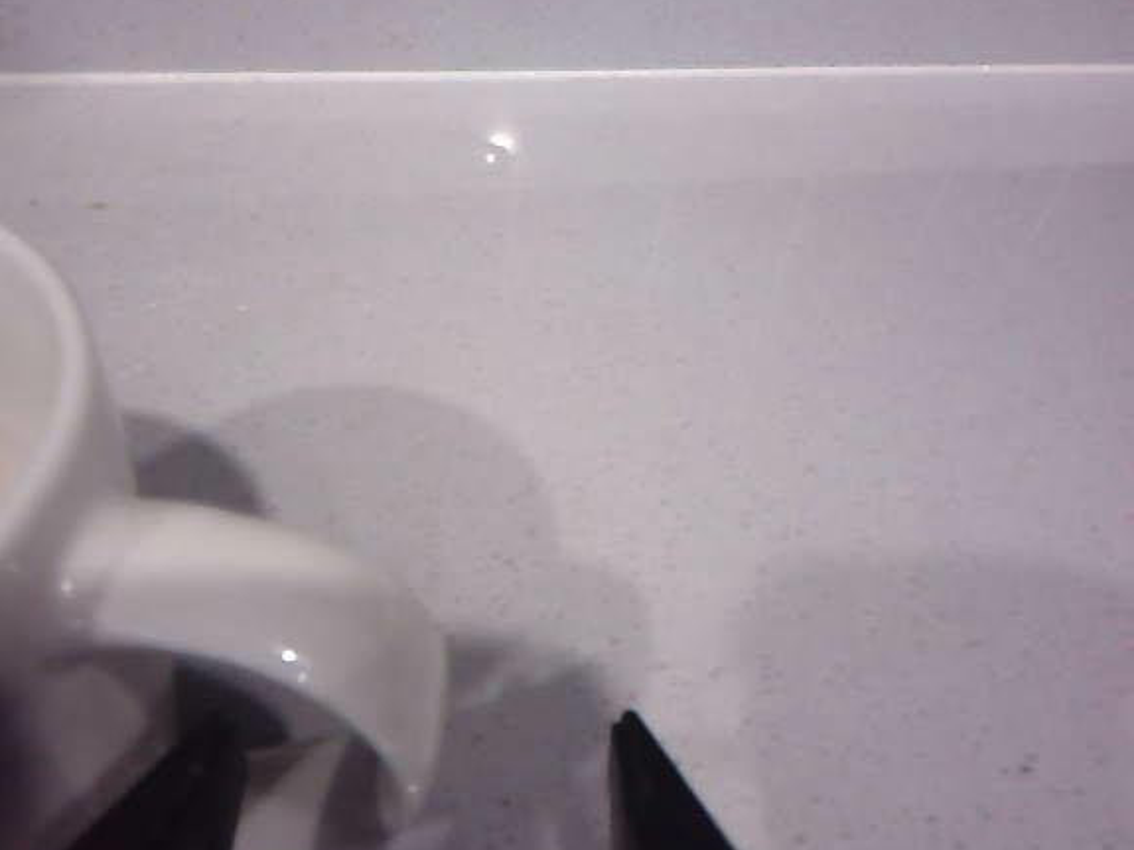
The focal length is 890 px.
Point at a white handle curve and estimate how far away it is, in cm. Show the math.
Location: (208, 584)
Edges: (93, 522), (440, 730)
Size in pixels = √((440 − 93)² + (730 − 522)²) = 405 px
Physical size ≈ 4.5 cm
Depth = focal length × physical size / size in pixels = 890 × 4.5 / 405 = 9.9 cm
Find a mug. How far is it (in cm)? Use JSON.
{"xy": [44, 596], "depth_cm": 8.6}
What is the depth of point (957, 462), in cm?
22.6
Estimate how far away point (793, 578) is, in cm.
19.5
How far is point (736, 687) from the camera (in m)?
0.175
